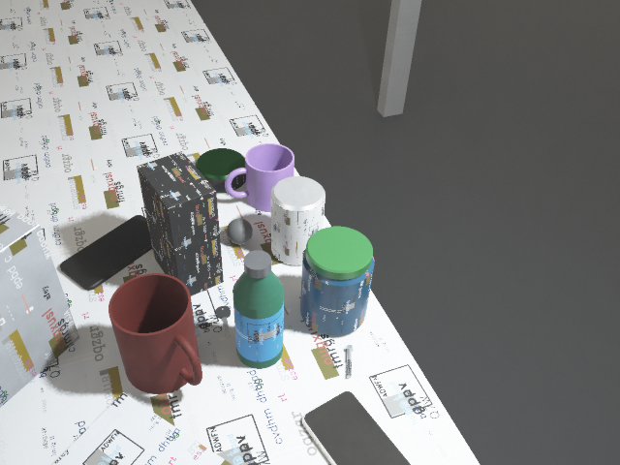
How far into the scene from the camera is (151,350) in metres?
0.642

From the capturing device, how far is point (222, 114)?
3.777ft

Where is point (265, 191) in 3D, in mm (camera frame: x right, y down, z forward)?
(-68, -63, 918)

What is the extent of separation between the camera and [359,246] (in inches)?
28.54

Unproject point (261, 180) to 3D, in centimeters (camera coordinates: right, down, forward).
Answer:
(-7.4, -7.8, 90.6)

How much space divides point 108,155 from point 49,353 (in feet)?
1.420

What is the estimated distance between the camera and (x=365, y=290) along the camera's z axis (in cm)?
73.2

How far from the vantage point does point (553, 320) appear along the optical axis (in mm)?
1904

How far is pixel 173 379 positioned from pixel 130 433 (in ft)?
0.245

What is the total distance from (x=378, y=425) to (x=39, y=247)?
420mm

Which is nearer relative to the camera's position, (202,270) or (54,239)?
(202,270)

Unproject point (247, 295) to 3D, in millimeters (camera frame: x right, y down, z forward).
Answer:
(-68, 69, 654)

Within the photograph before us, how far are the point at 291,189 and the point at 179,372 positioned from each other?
28.4 cm

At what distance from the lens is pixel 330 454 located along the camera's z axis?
0.647m

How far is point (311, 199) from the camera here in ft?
2.634

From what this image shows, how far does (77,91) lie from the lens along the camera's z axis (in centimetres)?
119.5

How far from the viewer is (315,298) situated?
2.404ft

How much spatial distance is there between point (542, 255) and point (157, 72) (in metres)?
1.475

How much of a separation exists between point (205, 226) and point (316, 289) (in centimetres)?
16.0
